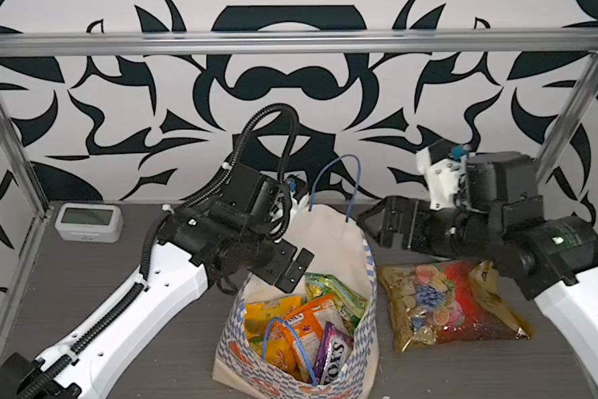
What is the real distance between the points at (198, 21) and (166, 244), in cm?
58.0
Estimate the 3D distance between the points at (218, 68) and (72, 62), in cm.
28.5
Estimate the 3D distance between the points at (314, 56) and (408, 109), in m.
0.246
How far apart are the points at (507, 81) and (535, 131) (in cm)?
16.4
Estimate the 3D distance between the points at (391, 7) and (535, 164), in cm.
54.1
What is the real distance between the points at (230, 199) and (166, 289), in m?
0.149
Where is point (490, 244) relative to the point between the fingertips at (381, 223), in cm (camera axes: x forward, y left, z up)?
-19.9, -6.8, -3.5
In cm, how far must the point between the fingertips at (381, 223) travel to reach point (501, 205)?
21.9
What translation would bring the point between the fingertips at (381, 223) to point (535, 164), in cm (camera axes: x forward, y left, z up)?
-20.8, -11.0, 4.8
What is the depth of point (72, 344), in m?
0.465
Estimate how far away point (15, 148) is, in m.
1.122
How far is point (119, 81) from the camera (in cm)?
102.6
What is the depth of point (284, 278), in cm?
72.6
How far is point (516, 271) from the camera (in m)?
0.501
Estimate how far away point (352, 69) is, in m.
1.021
